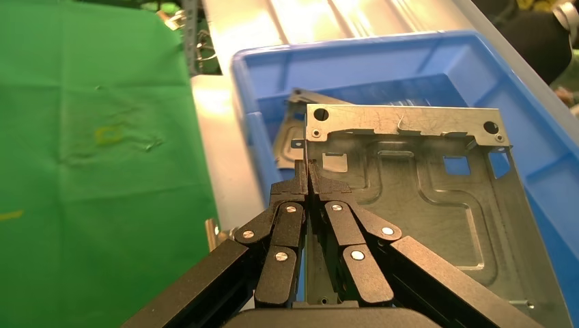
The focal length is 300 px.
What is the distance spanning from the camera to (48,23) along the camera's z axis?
25.61 inches

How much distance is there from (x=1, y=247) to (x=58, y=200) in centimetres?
9.1

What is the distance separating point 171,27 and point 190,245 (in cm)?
57.1

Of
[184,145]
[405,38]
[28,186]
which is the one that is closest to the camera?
[405,38]

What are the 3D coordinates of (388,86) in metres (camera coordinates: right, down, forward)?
(0.139, -0.116, 0.426)

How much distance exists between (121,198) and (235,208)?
204mm

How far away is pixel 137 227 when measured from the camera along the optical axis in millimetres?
509

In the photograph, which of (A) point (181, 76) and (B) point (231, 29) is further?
(A) point (181, 76)

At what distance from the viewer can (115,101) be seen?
24.15 inches

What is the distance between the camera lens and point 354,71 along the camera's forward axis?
1.287 ft

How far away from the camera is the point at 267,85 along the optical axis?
1.186ft

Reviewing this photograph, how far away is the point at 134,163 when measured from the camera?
562mm

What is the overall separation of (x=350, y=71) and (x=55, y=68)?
60.4cm

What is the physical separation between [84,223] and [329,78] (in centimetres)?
45.2

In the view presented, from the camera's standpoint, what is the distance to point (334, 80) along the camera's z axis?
0.394 meters

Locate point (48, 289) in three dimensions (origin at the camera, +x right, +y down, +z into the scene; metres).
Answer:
(-0.352, 0.177, 0.428)

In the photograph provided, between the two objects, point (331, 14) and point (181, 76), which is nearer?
point (331, 14)

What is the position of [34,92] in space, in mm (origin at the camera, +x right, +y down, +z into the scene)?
(-492, -143, 565)

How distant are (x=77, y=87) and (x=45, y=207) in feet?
0.851

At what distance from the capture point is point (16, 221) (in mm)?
456

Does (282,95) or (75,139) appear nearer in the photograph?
(282,95)

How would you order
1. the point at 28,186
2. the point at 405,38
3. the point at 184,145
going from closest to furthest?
the point at 405,38 → the point at 28,186 → the point at 184,145

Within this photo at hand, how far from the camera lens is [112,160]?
1.809ft
